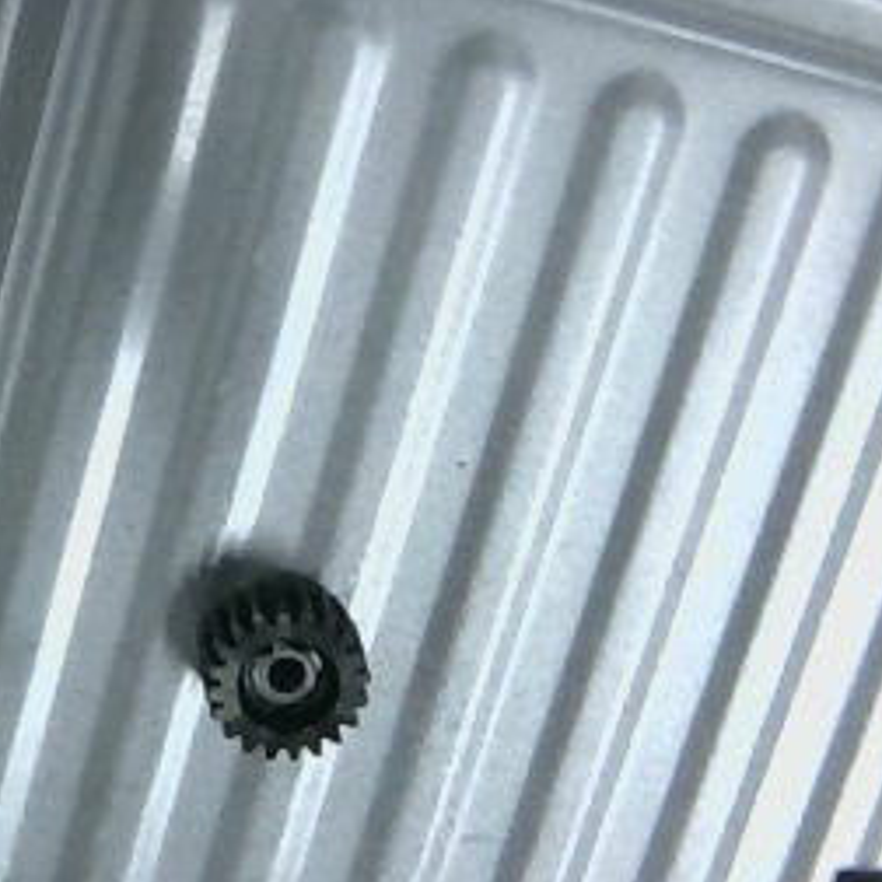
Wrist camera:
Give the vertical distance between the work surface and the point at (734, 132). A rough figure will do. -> 0 cm.
